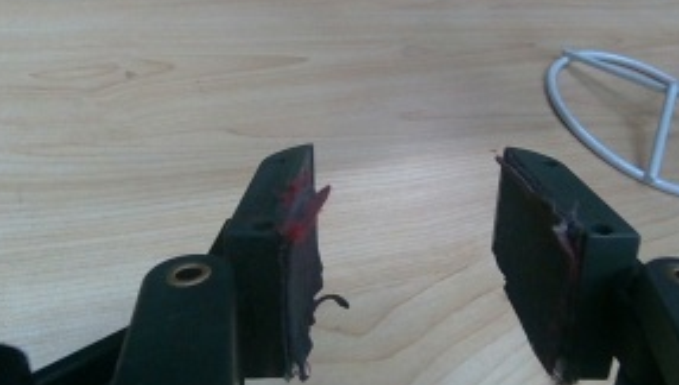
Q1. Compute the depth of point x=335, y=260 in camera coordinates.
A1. ~20.4 cm.

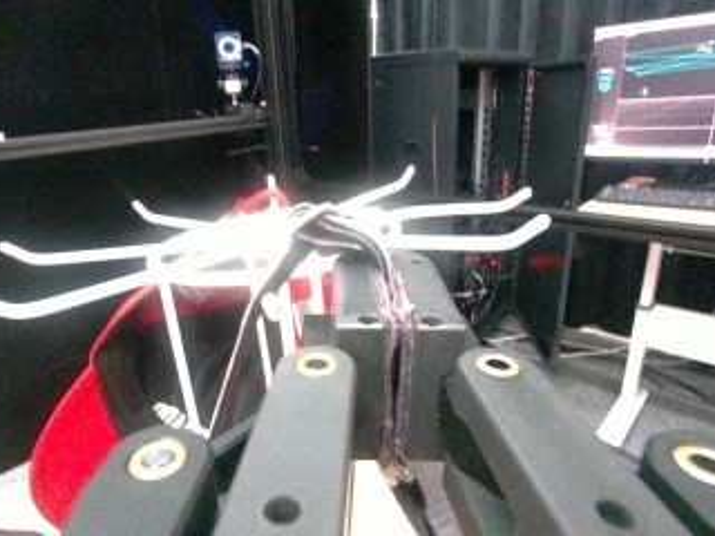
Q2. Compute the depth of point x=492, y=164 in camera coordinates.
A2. ~202.8 cm.

